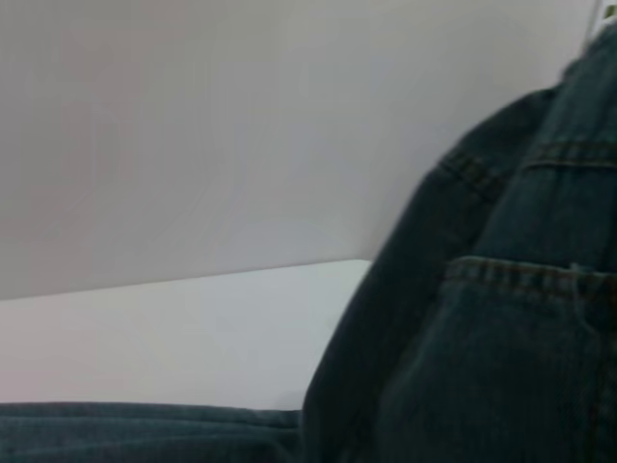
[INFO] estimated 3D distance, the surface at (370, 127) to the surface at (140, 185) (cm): 30.8
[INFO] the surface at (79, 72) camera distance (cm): 40.0
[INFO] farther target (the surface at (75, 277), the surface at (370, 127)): surface at (370, 127)
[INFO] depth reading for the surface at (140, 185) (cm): 46.9
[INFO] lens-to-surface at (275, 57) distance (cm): 53.1
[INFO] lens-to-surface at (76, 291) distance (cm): 45.7
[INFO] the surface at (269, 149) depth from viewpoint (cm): 56.7
